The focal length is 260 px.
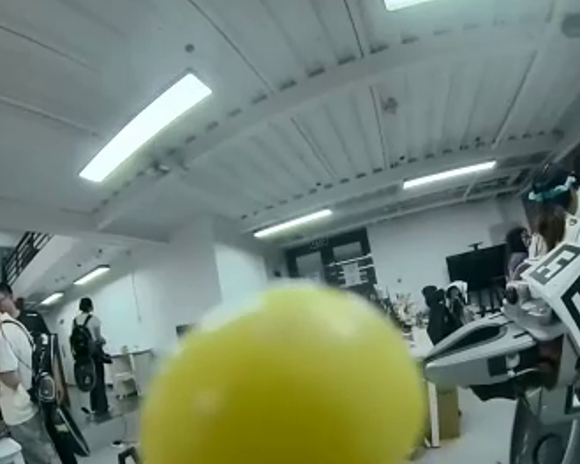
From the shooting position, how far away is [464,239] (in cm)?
465.4

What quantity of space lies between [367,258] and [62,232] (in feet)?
15.66

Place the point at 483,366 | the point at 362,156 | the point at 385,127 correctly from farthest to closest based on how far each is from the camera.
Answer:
the point at 362,156 → the point at 385,127 → the point at 483,366

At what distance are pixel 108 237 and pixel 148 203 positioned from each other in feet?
2.46

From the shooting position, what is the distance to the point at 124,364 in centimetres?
355.0

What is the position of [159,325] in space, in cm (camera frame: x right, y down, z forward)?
(-210.4, 141.2, 377.4)

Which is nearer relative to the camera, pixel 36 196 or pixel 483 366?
pixel 483 366

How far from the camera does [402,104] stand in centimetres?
256.4

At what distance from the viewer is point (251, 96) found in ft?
7.06

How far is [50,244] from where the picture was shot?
3.44 meters

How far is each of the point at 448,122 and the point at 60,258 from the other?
5557mm

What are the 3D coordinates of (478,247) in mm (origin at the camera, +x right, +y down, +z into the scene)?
(3514, 115, 4528)

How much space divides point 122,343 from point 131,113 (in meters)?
4.03

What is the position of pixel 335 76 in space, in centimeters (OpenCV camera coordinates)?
(34.1, -116.9, 197.6)

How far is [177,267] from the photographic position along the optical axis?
3.87 meters

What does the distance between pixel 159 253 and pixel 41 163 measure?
2416 millimetres

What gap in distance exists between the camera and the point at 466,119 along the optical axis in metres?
2.83

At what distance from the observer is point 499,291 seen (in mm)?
4138

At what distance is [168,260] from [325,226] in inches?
114.84

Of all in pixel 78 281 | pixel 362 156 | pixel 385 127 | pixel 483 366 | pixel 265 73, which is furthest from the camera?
pixel 78 281

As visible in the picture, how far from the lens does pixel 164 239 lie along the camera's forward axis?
13.231 feet

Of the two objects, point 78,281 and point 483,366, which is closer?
point 483,366

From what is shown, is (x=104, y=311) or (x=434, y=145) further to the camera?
(x=104, y=311)
